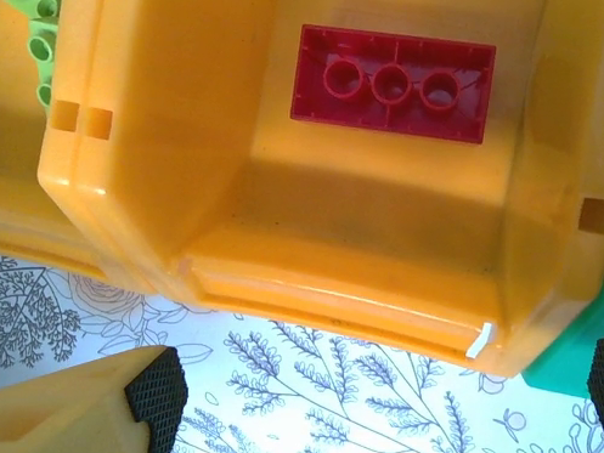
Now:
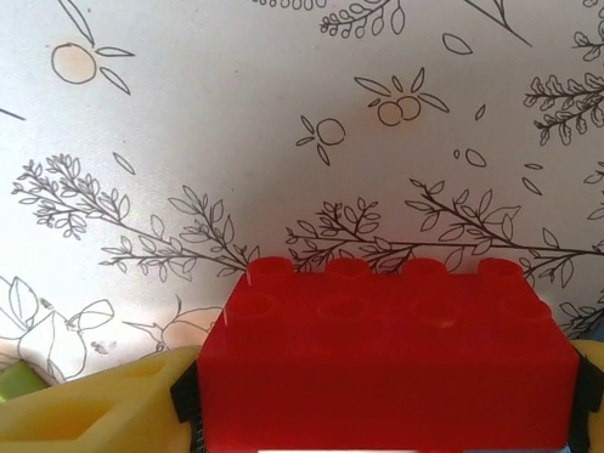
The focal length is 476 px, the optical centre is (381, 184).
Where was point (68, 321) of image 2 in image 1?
out of view
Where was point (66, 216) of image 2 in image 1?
out of view
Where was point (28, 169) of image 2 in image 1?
out of view
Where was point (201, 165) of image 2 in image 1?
out of view
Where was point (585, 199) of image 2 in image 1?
out of view
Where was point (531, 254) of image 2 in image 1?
out of view
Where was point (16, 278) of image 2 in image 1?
out of view
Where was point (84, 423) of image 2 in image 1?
on the gripper
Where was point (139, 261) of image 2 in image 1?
out of view
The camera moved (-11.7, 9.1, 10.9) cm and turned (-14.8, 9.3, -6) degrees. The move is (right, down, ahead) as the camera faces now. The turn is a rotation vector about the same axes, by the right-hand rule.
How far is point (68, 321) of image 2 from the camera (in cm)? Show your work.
Match in image 1: out of view, so can't triangulate
Estimated depth ≈ 10.9 cm
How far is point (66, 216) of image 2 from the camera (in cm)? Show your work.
Match in image 1: out of view, so can't triangulate
Estimated depth ≈ 10.2 cm
